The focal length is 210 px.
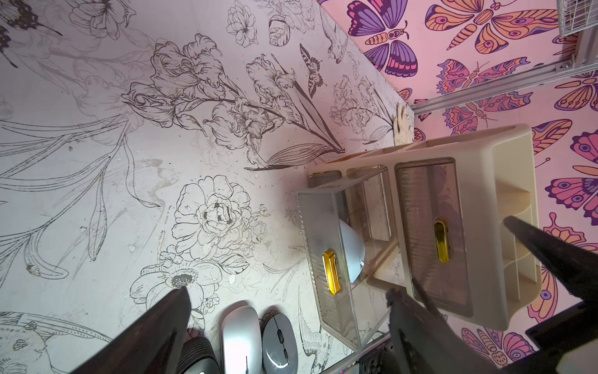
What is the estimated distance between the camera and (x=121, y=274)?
0.705 ft

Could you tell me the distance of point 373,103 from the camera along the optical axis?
60.6 centimetres

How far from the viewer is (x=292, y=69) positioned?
1.294ft

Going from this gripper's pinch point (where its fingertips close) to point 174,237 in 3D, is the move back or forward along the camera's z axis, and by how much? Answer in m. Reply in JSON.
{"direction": "forward", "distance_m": 0.154}

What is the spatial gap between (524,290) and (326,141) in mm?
356

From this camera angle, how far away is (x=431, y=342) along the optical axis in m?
0.068

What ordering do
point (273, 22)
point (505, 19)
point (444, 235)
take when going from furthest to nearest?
1. point (505, 19)
2. point (273, 22)
3. point (444, 235)

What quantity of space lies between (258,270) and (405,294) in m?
0.268

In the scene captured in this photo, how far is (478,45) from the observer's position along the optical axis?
57.3 centimetres

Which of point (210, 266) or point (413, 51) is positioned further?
point (413, 51)

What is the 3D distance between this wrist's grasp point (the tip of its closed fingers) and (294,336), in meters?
0.300

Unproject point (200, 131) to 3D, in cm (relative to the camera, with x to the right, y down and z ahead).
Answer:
(-11.6, -6.4, 27.6)

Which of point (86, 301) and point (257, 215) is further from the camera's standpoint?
point (257, 215)

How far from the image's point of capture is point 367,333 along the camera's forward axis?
0.868 feet

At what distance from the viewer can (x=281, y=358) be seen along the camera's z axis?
0.306 meters

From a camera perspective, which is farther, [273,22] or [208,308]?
[273,22]

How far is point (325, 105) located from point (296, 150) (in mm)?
137

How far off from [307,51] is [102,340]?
1.646ft

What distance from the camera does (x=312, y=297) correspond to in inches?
15.62

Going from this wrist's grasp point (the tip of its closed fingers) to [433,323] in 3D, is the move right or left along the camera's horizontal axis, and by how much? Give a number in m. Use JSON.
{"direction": "right", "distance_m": 0.048}

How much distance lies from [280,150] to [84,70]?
248 millimetres

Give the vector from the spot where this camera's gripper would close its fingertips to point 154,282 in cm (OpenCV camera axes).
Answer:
(-15.0, 5.2, 13.8)

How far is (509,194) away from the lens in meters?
0.304

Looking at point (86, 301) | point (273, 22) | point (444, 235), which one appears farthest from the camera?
point (273, 22)

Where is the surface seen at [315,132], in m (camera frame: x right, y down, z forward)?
(0.053, -0.097, 0.429)

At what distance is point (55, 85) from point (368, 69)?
0.635 m

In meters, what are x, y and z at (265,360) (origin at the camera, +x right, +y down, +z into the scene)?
(-0.034, 0.236, 0.298)
